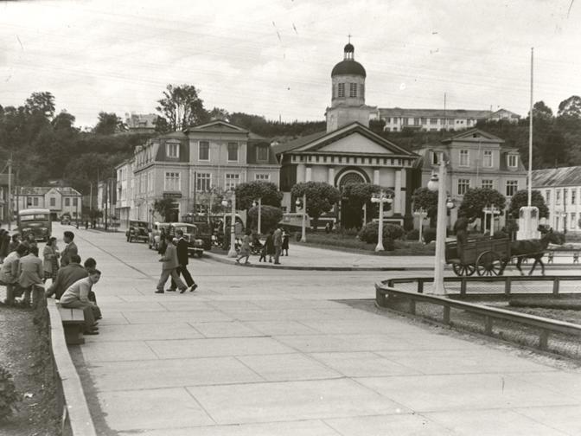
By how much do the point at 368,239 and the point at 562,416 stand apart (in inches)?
1482

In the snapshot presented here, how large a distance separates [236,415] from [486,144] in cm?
7247

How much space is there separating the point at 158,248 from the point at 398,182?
45152 mm

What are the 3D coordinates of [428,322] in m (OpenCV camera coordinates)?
(2.67, 2.01, 14.26)

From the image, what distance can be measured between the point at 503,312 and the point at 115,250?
106ft

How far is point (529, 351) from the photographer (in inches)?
436

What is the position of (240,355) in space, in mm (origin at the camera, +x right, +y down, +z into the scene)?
(-697, 1933, 10336)

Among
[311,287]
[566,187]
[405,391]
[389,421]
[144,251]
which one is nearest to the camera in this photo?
[389,421]

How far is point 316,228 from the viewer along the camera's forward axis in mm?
73000

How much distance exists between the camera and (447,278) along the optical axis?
59.7 feet

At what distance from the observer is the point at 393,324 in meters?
13.9

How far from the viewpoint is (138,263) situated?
102 feet

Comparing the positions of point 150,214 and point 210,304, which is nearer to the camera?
point 210,304

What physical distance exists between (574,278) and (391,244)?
77.4ft

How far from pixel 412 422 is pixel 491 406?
115 centimetres

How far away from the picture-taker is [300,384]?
855 cm

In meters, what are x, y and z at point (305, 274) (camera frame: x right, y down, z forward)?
(0.56, 2.09, 27.23)

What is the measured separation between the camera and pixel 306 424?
22.6ft

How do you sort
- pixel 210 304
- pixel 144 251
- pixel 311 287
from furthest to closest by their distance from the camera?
pixel 144 251, pixel 311 287, pixel 210 304

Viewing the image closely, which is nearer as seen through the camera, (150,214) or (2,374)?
(2,374)

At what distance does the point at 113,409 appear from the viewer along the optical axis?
7445mm

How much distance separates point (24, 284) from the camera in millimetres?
16328
